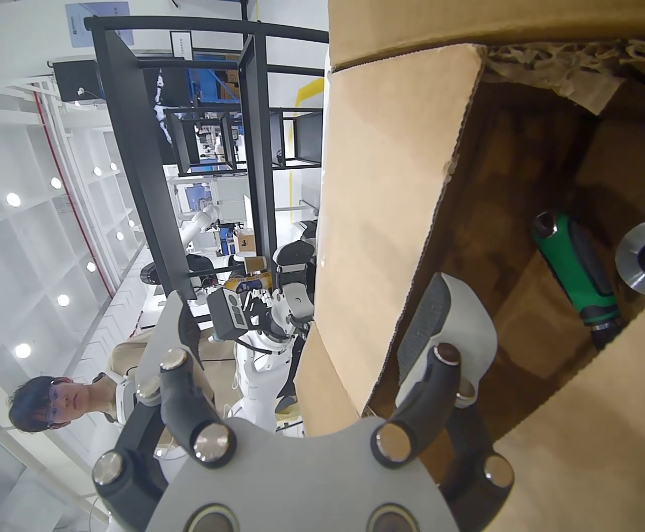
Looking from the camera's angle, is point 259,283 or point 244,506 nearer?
point 244,506

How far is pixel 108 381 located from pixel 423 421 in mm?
1156

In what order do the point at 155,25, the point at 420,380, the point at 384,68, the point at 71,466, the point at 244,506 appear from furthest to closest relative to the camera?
the point at 71,466, the point at 155,25, the point at 384,68, the point at 420,380, the point at 244,506

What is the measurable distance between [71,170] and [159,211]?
5.261m

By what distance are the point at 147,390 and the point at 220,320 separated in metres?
0.249

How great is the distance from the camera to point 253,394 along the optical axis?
50.3cm

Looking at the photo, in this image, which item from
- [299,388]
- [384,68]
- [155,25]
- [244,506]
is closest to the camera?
[244,506]

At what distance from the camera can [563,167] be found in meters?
0.155

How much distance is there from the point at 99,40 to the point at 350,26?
671 millimetres

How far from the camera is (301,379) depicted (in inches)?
12.20

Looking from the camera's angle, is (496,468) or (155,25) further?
(155,25)

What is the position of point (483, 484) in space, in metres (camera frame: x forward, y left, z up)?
(0.060, -0.045, -0.055)

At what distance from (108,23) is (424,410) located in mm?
799

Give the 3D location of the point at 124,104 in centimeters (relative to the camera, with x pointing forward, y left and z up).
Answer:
(54.8, 44.6, 40.4)

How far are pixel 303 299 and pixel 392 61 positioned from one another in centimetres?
29.7

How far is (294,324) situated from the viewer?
343 millimetres

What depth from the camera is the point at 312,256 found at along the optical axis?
36.1cm

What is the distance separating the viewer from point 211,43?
2727 millimetres

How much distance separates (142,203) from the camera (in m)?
0.612

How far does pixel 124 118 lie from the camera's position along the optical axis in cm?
54.2

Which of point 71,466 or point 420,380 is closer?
point 420,380

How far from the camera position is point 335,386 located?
0.236 metres

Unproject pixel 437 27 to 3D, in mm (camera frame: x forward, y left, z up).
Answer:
(72, -42, 82)
